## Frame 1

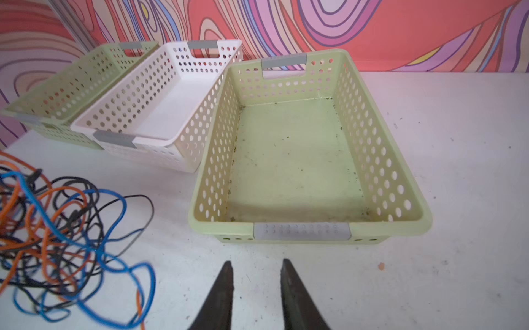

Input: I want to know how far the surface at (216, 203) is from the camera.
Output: 235 millimeters.
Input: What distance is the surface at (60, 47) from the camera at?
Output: 560 millimeters.
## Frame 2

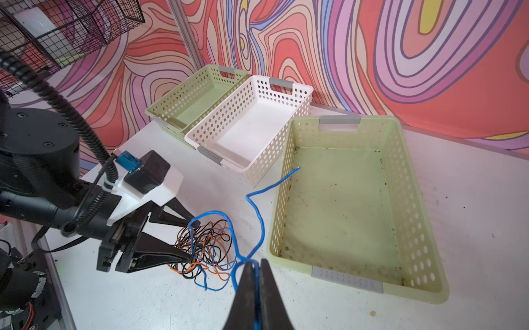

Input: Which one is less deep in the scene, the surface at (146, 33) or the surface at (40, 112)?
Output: The surface at (40, 112).
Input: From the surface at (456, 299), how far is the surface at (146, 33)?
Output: 974 millimeters.
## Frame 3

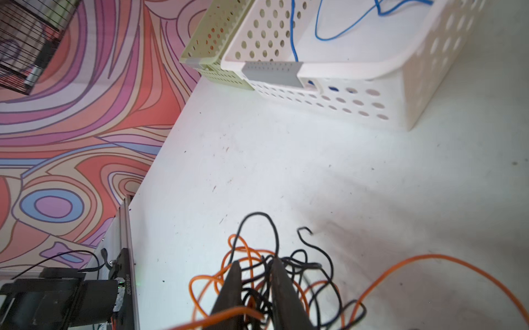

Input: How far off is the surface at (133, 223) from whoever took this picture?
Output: 459 millimeters.
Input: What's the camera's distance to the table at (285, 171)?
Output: 212 millimeters.
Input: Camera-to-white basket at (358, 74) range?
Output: 100 millimeters.
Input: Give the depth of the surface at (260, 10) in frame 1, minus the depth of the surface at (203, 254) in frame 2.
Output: 82 millimeters.
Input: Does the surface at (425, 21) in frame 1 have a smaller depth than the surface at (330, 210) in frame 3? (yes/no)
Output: No.
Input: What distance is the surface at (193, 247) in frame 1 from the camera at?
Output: 244 millimeters.
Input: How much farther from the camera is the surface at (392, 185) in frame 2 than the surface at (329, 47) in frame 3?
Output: 112 millimeters.
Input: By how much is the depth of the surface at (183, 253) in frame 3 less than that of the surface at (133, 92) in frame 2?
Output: 398 millimeters.
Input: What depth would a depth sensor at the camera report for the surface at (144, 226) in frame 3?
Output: 413 millimeters.
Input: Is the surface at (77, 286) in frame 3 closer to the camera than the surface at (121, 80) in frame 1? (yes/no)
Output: Yes.
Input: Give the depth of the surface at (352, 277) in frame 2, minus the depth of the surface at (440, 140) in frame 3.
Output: 94 millimeters.
